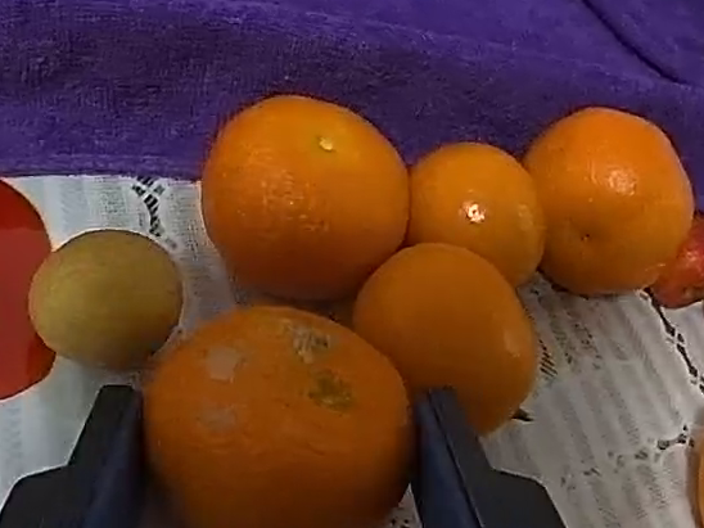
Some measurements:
Input: Once the photo is flipped top to bottom, which side of the frame holds the yellow fruit @ (x=108, y=292), left or right?
Output: left
Input: Sweeping your eyes across this photo in one direction, from which side, right or left, should you start so that the yellow fruit @ (x=108, y=292) is seen before the big orange @ (x=279, y=425)?
Output: left
Input: Suppose the picture is drawn on a screen starting at its bottom row. Which shows up first, the yellow fruit @ (x=108, y=292) or the big orange @ (x=279, y=425)?
Output: the big orange
